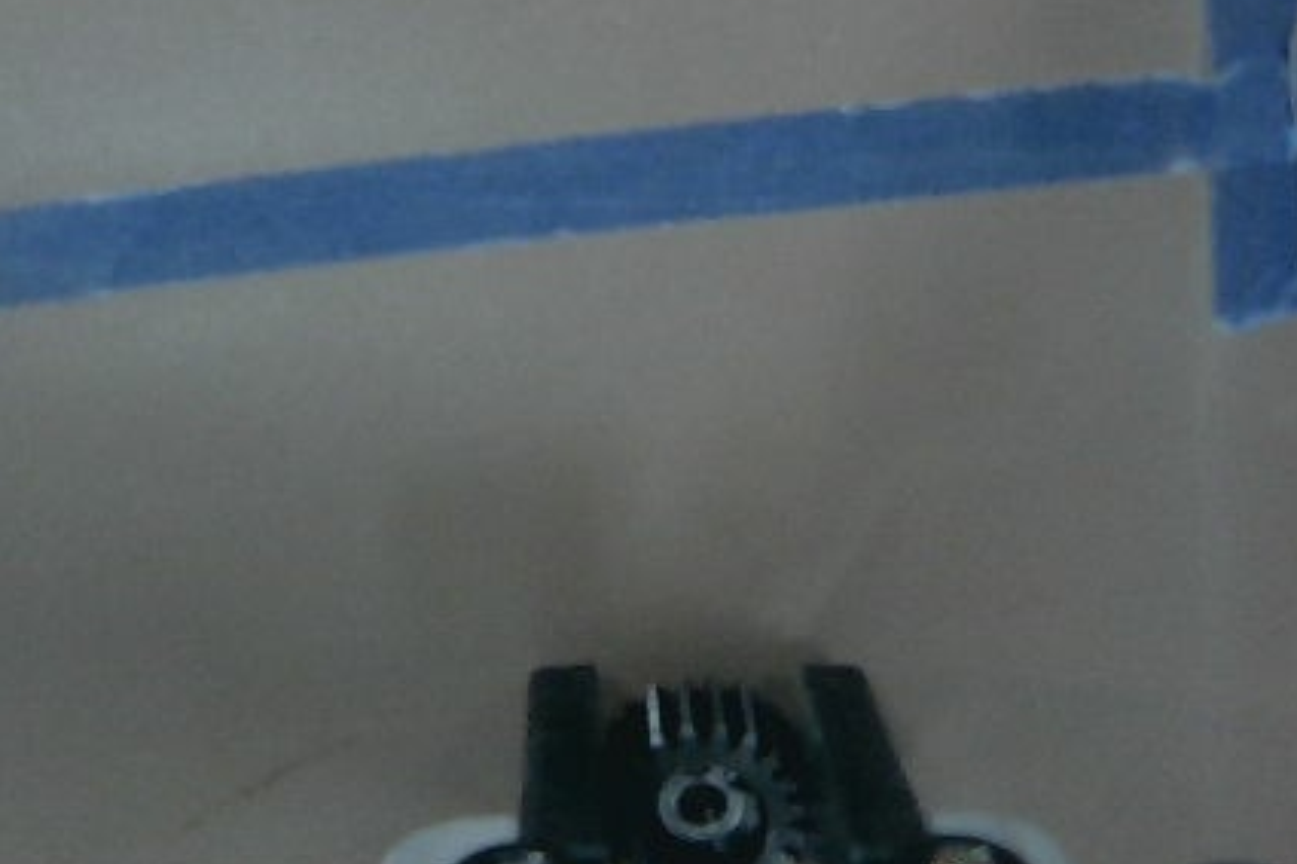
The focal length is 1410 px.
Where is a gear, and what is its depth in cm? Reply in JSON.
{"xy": [709, 792], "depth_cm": 14.1}
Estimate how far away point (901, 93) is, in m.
0.143
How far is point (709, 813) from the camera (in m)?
0.141
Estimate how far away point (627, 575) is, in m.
0.153
